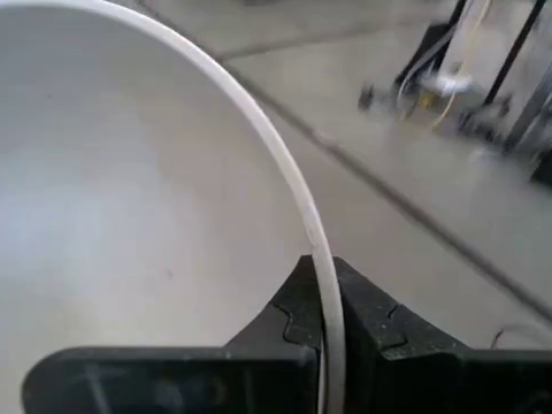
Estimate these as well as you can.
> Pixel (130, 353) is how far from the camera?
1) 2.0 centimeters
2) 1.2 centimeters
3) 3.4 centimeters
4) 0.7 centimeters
3)
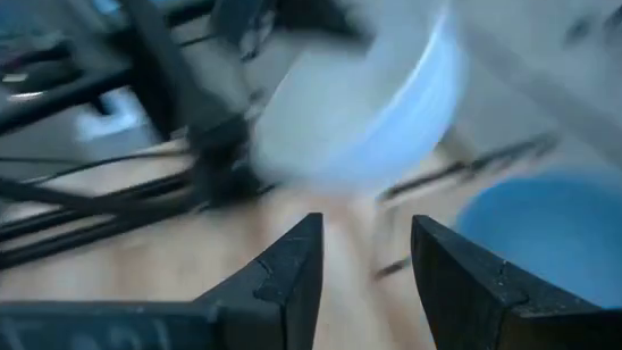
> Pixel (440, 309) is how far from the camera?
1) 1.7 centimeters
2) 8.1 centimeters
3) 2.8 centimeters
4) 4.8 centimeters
2)
